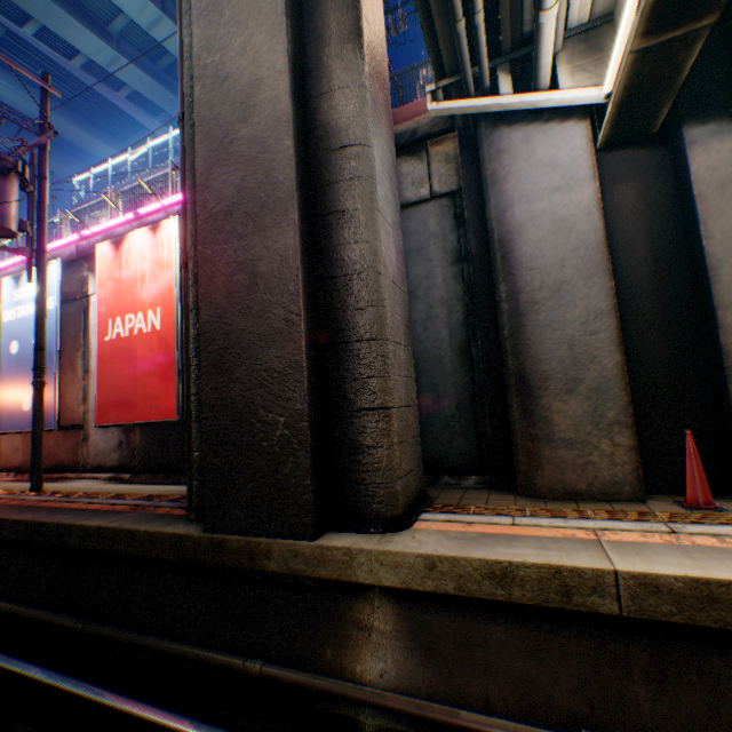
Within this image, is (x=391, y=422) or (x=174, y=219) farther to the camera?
(x=174, y=219)

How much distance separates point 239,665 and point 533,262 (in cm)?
565

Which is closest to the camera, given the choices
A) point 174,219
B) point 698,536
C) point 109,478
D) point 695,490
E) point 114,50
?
point 698,536

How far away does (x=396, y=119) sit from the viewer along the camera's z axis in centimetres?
716

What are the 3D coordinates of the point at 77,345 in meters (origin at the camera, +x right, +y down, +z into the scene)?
(-7.92, -0.55, 10.03)

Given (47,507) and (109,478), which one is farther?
(109,478)

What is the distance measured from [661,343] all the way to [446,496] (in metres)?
3.39

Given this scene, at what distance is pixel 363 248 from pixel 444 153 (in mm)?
3378

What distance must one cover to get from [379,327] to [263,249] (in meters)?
1.66

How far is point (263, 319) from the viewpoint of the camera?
427 centimetres

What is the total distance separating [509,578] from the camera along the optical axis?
10.00 feet

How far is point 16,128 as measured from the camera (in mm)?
36906

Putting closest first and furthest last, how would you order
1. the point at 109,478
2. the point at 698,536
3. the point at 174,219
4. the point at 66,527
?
the point at 698,536 < the point at 66,527 < the point at 174,219 < the point at 109,478

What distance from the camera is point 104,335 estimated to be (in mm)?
8562

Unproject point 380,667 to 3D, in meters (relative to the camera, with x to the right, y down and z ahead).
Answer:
(0.13, 2.64, 3.21)

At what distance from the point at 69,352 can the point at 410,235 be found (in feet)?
32.5

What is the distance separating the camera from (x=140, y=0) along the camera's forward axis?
24.3m

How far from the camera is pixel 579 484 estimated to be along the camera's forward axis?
4539 mm

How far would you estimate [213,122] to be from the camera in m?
4.82

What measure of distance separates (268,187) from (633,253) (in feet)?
15.6

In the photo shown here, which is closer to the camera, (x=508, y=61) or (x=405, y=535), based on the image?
(x=405, y=535)

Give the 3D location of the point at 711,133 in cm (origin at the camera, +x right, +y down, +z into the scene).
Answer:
(404, -272, 427)

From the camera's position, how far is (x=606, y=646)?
2.75 meters
